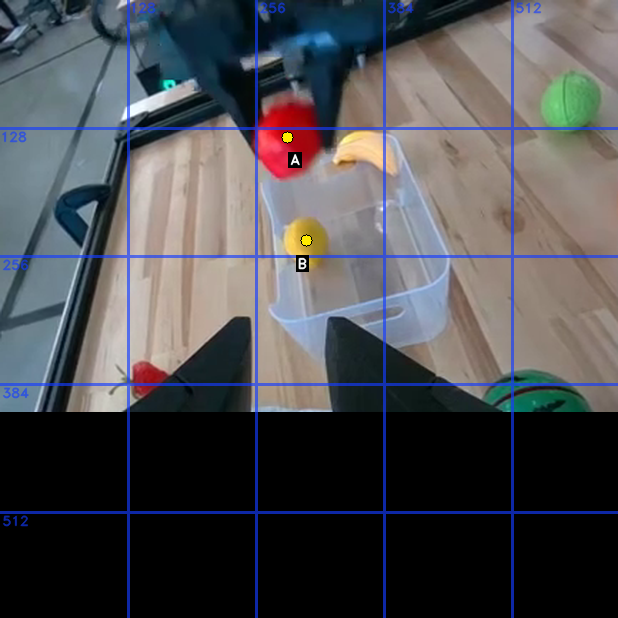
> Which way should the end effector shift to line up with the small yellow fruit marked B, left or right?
The side of the gripper that the small yellow fruit marked B is on is the right.
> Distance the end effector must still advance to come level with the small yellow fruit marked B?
The along-axis distance from the fingertips to the small yellow fruit marked B works out to 356 mm.
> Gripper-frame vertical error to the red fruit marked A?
The up/down move of the end effector in its own frame that lines it up with the red fruit marked A is 25 mm up.
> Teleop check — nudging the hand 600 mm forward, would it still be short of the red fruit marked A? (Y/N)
N.
